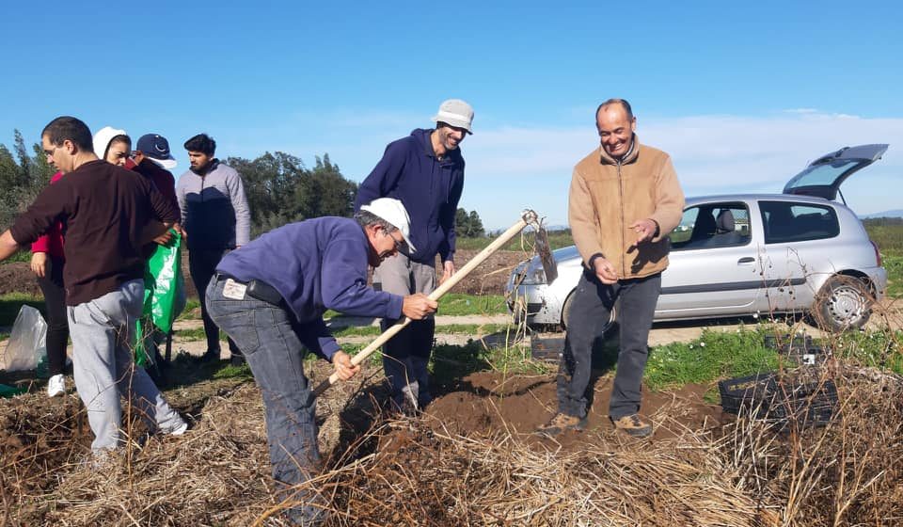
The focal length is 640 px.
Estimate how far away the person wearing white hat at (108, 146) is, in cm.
467.6
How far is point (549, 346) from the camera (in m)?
5.684
